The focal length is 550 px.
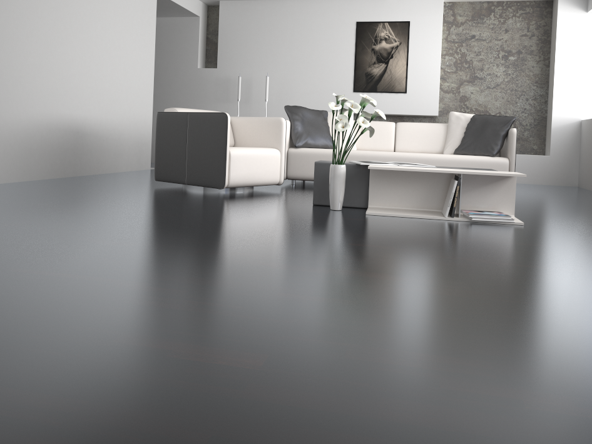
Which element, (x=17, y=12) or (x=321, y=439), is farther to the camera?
(x=17, y=12)

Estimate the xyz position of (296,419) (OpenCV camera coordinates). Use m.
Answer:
(0.00, 0.33, 0.99)

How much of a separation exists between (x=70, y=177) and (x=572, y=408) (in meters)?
5.08

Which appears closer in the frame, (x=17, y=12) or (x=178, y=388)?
(x=178, y=388)

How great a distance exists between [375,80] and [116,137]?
3.63 metres

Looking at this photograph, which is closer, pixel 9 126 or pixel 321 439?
pixel 321 439

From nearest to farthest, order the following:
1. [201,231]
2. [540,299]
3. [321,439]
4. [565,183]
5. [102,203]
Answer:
[321,439] → [540,299] → [201,231] → [102,203] → [565,183]

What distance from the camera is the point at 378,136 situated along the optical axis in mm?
5899

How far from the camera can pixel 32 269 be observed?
1.87 m

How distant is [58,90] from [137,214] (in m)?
2.57

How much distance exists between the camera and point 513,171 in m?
5.15

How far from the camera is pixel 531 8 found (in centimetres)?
728

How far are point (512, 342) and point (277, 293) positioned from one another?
26.5 inches

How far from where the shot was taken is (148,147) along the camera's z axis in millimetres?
6900

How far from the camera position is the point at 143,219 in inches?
119

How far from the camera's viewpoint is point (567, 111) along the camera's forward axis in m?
7.13

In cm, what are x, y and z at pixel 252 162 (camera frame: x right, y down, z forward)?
(-36, -50, 456)

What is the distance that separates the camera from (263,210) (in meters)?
3.60

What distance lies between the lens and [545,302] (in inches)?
69.7

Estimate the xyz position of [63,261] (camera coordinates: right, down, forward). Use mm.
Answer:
(-840, 139, 2014)

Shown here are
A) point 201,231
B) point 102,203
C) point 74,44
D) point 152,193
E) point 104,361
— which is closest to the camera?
point 104,361

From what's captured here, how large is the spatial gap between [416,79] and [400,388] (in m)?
6.91

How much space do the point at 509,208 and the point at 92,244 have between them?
2.67 meters
